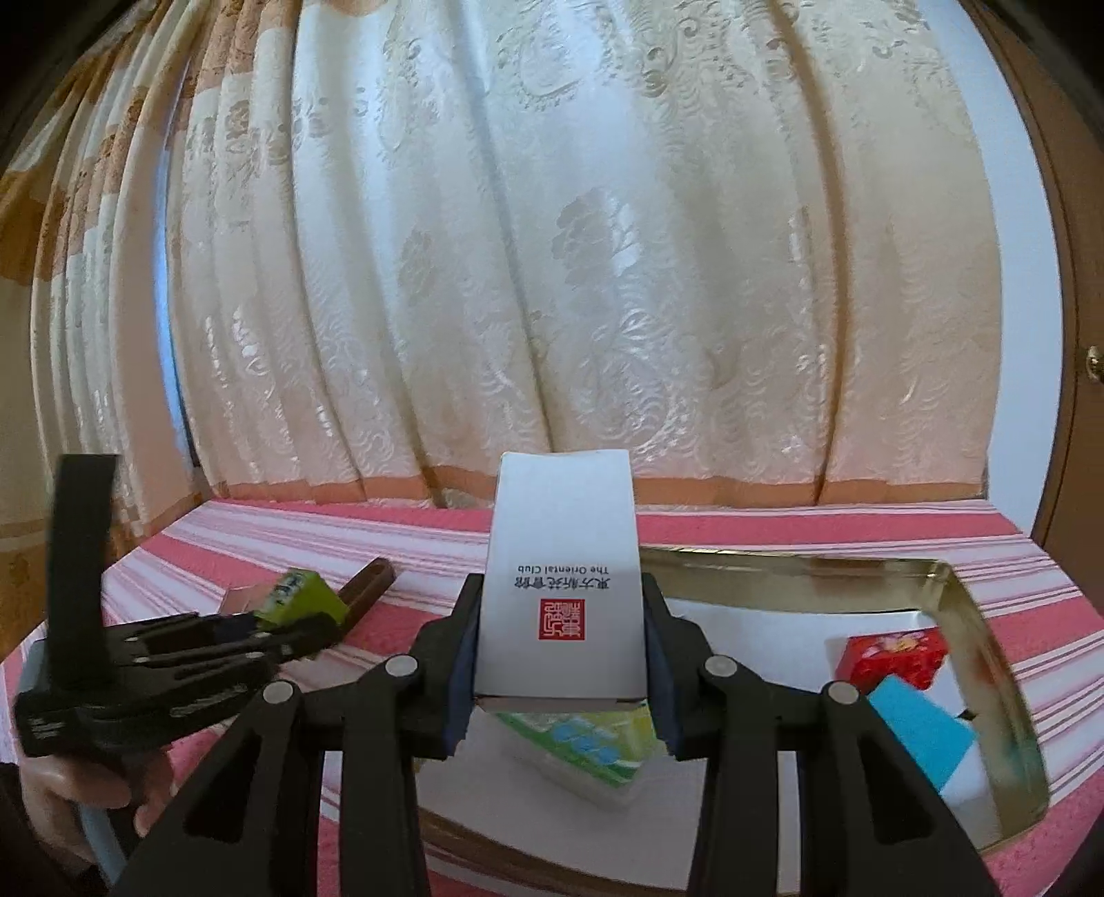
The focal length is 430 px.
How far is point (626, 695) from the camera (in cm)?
8.5
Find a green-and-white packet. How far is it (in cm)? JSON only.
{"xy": [587, 742], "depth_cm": 15.3}
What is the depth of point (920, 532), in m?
0.300
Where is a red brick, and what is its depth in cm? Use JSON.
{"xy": [890, 653], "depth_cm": 15.3}
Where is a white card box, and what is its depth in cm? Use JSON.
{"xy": [563, 573], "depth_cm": 10.3}
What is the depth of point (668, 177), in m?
0.287
